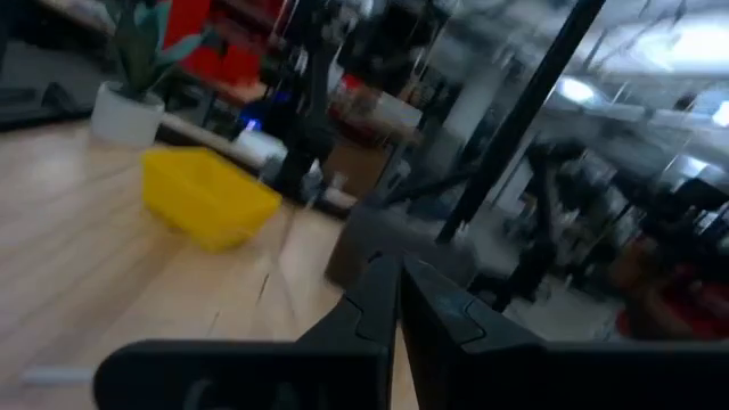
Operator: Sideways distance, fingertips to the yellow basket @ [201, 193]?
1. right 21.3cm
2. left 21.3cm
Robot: 2.
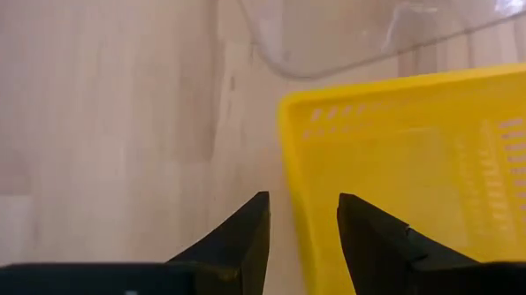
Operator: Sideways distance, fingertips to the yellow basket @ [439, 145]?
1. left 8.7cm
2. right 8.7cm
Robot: 2.
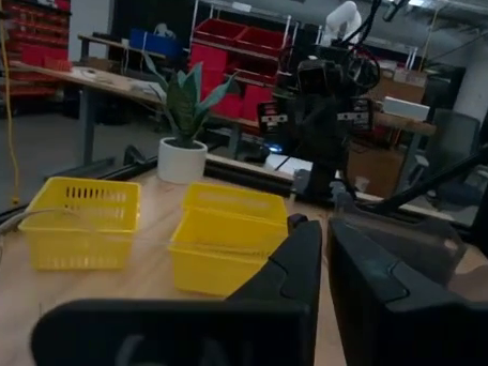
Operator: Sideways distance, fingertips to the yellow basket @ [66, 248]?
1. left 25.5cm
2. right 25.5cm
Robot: 1.
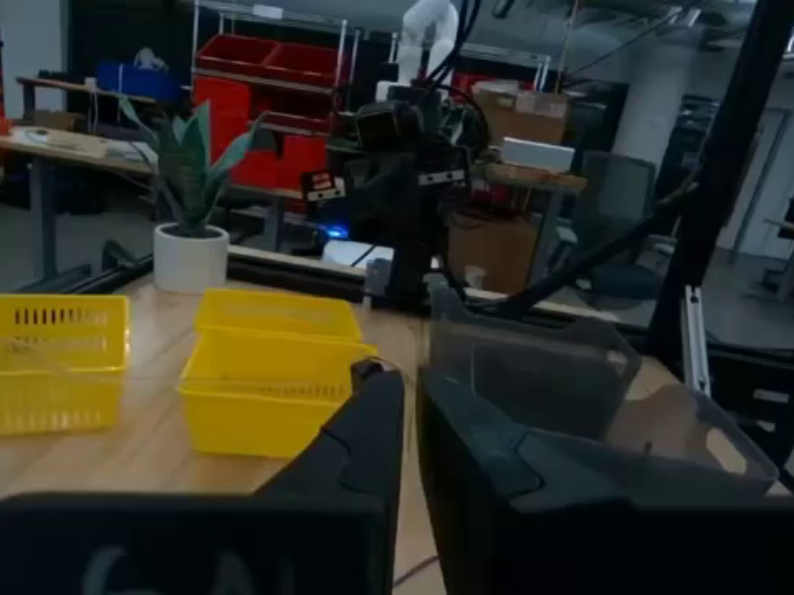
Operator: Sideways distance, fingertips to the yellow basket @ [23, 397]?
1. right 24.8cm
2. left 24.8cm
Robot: 2.
